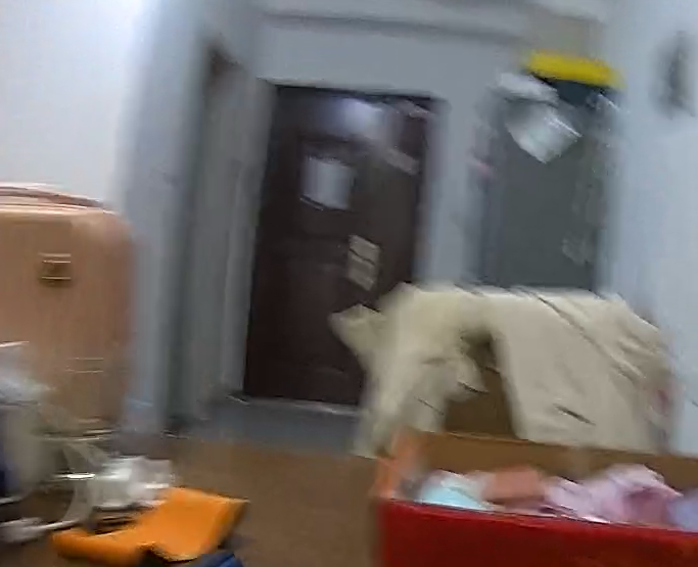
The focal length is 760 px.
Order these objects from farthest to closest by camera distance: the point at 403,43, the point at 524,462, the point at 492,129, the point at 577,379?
the point at 403,43 > the point at 492,129 > the point at 577,379 > the point at 524,462

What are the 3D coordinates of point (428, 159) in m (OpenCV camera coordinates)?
(0.506, -0.813, 4.959)

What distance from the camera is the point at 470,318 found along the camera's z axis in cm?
135.6

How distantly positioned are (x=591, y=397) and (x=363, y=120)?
3946 mm

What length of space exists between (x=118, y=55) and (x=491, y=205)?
1.70 metres

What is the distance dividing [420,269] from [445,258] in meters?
0.18

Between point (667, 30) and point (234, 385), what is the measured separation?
3.50m

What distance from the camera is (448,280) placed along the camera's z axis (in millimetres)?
4890

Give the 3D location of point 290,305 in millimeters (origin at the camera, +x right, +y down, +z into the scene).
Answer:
(-384, 143, 5023)

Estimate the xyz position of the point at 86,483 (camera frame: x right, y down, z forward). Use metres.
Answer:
(-0.222, 0.157, 0.590)

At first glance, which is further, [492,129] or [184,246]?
[184,246]

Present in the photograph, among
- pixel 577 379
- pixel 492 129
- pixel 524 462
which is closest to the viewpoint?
pixel 524 462

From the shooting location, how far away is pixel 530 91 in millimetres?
3227

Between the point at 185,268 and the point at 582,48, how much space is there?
2.39 metres

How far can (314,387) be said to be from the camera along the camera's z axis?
4.97 meters

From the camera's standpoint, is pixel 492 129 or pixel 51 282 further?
pixel 492 129

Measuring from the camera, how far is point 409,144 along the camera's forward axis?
498.2cm

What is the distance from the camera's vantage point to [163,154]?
11.114 ft

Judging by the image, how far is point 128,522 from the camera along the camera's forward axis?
54.0 centimetres

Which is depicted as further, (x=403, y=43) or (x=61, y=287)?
(x=403, y=43)

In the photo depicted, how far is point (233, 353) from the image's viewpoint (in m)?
4.93

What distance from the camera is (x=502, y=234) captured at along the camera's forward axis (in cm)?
326.1

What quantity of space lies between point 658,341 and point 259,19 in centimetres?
405.1
